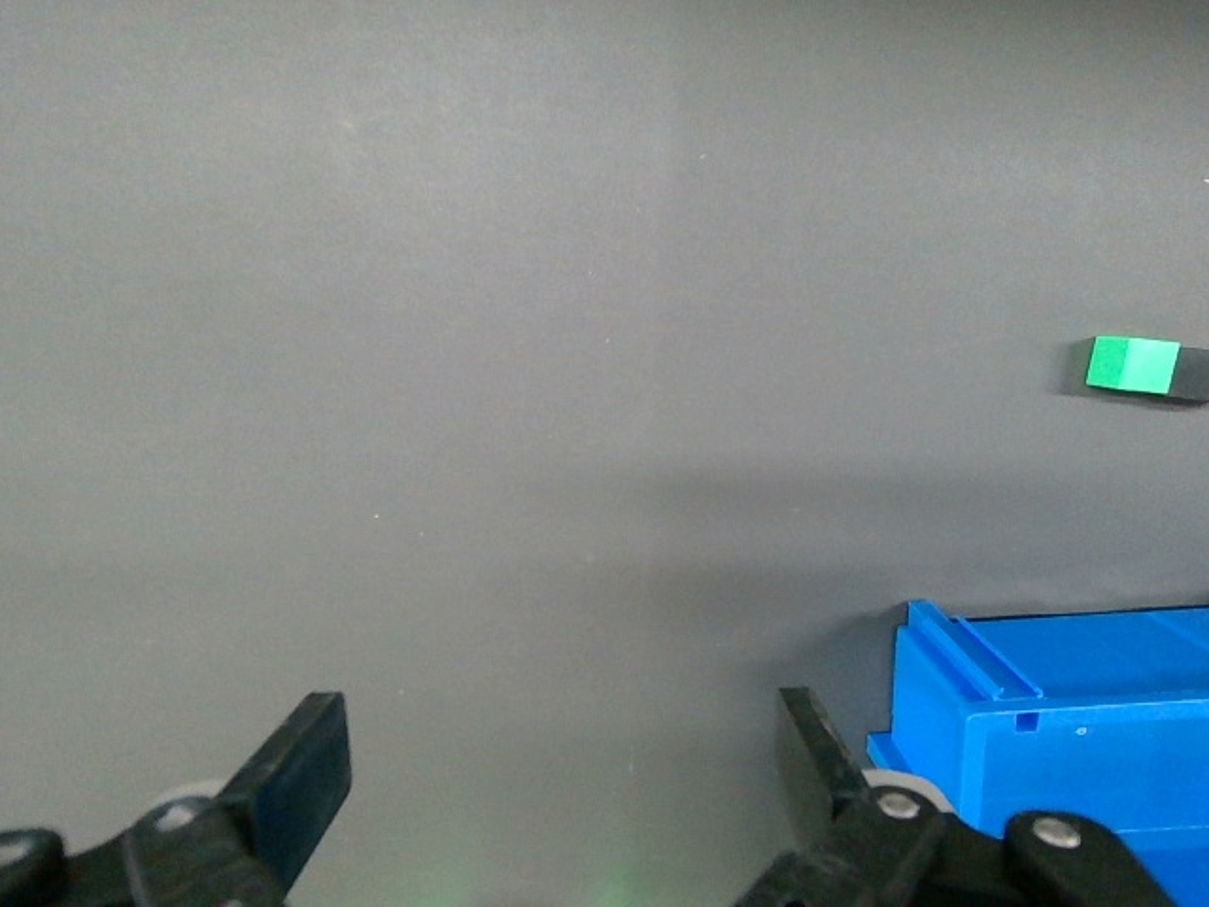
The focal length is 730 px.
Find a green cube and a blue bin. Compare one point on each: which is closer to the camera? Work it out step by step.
Green cube: pixel (1126, 363), depth: about 49.0 cm
Blue bin: pixel (1077, 713), depth: about 42.0 cm
Comparison: 42.0 < 49.0
Closer to the camera: blue bin
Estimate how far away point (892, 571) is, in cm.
55.7
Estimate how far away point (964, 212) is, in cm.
49.4
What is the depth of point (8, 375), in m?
0.51
